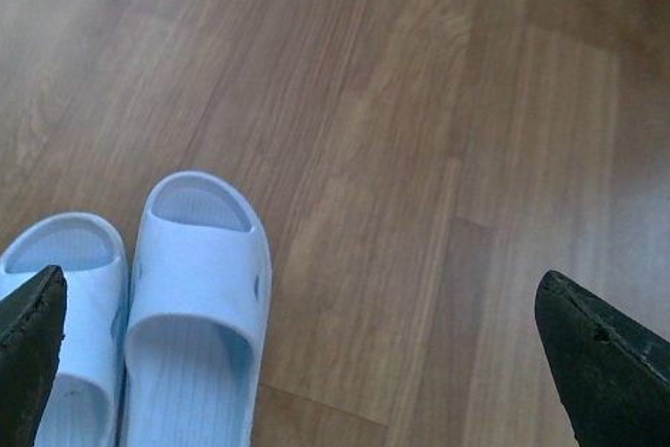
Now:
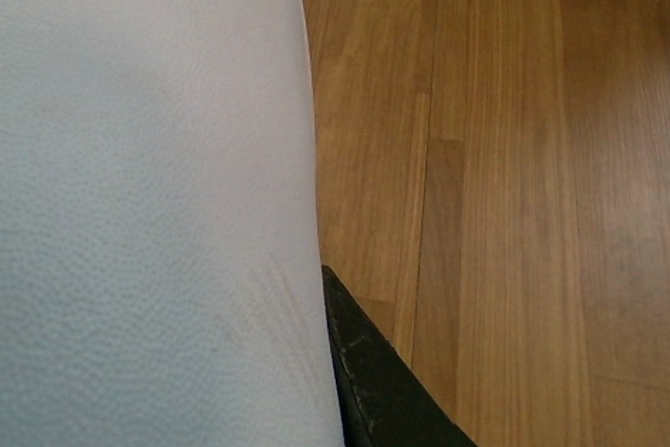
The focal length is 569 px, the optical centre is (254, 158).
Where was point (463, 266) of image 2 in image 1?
[471, 390]
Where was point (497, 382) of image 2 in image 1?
out of view
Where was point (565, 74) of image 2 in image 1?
[613, 167]
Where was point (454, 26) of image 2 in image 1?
[500, 80]
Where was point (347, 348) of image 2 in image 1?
on the gripper
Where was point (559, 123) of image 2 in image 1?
[600, 226]
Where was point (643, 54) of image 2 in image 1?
out of view
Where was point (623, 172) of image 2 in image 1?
[661, 301]
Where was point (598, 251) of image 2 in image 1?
hidden
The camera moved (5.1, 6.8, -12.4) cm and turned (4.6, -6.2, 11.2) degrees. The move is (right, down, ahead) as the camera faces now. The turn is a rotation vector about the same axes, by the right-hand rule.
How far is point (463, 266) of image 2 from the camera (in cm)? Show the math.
Match in image 1: (471, 390)
Lens distortion: small
Corrected for the turn = (471, 390) rotated by (-4.6, 6.2, -11.2) degrees = (604, 402)
Shift in x = 604 − 463 = 141 px
Pixels from centre = 604 − 254 = 350 px
Depth = (focal length × move right − pixels from centre × move ahead) ÷ shift = (569 × 5.1 − 350 × (-12.4)) ÷ 141 = (2901.9 − (-4340)) ÷ 141 = 7241.9 ÷ 141 = 51.4 cm
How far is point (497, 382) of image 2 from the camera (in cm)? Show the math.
Match in image 1: out of view, so can't triangulate
Depth by eye ≈ 45.4 cm
